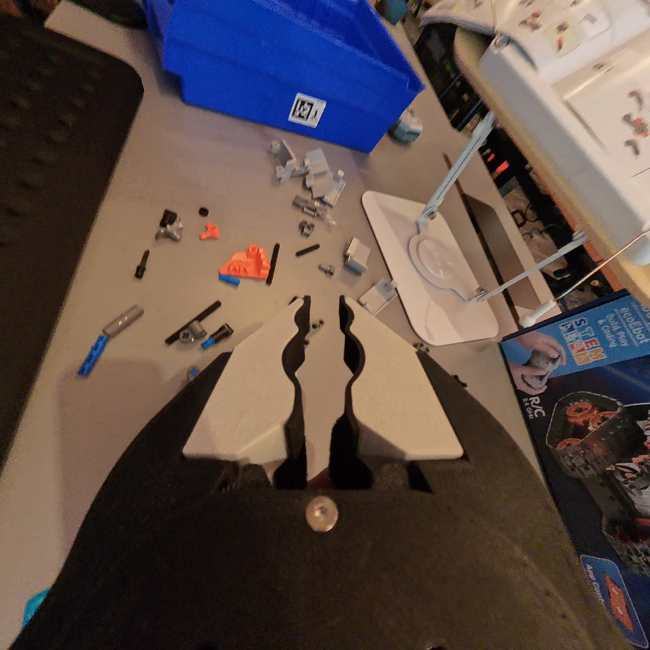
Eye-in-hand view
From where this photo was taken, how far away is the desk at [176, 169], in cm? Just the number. 24.3
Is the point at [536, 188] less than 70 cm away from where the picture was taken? nope
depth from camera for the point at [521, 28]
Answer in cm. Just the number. 21.3
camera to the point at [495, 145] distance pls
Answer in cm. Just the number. 208.4
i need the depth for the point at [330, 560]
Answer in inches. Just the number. 1.7
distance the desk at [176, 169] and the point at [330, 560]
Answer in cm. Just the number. 29.8
